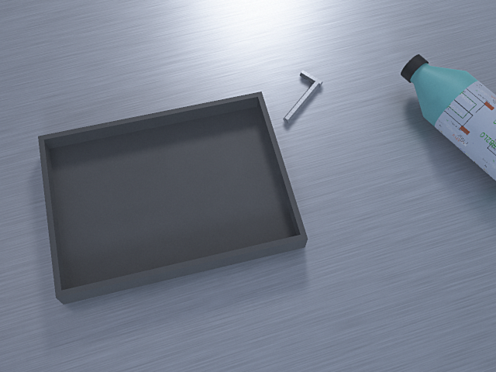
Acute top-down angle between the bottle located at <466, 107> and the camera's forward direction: 42 degrees
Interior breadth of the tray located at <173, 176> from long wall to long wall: 7 inches
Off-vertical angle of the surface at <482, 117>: 64 degrees
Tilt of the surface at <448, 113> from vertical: 30 degrees
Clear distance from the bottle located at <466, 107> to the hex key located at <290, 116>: 3 inches
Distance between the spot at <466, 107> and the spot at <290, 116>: 7 inches
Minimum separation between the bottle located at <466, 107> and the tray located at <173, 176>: 6 inches
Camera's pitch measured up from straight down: 26 degrees
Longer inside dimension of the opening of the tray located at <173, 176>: 9 inches
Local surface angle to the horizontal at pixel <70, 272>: 0 degrees
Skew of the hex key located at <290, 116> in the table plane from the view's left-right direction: 54 degrees
